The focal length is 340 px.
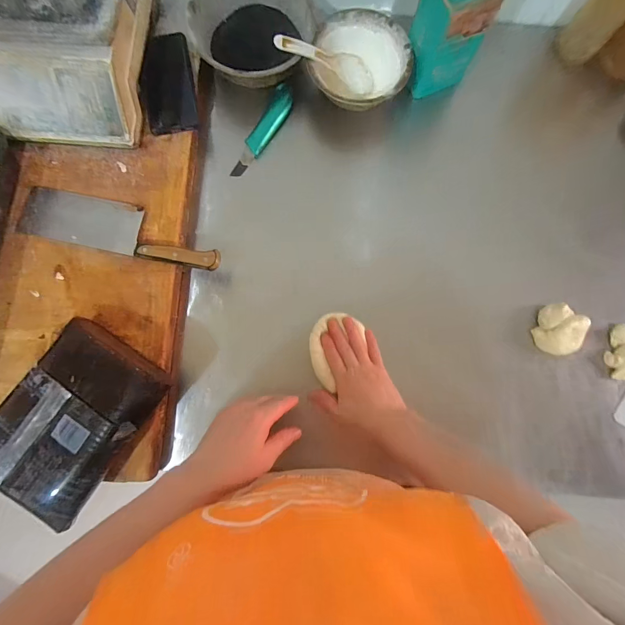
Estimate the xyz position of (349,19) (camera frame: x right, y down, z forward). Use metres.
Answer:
(0.058, -0.457, 0.539)

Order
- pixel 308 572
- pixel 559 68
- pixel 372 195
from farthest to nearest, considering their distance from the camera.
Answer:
pixel 372 195
pixel 559 68
pixel 308 572

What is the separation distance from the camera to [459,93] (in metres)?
0.702

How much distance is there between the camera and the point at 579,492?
0.499 metres

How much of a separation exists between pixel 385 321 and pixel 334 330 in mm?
375

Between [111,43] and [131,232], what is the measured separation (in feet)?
0.768

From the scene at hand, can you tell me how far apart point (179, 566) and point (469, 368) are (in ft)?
1.612

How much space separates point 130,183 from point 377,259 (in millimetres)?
555

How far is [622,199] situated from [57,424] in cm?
85.8

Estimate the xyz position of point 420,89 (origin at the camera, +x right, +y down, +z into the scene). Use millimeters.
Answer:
(180, -368, 568)

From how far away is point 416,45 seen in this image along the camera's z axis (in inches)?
20.50

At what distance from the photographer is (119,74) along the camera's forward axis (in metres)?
0.463

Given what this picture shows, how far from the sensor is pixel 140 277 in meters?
0.504

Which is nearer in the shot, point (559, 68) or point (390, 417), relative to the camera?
point (390, 417)

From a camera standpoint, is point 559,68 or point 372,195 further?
point 372,195

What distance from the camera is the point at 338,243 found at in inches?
33.84

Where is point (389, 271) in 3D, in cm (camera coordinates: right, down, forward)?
(19.3, -10.2, 85.1)

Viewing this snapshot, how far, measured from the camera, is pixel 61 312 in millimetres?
498

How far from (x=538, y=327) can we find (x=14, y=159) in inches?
33.49

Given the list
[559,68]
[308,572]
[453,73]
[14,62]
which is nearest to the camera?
[308,572]

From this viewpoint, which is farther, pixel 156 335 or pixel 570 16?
pixel 570 16

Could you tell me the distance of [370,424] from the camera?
1.490ft

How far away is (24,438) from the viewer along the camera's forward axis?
16.32 inches
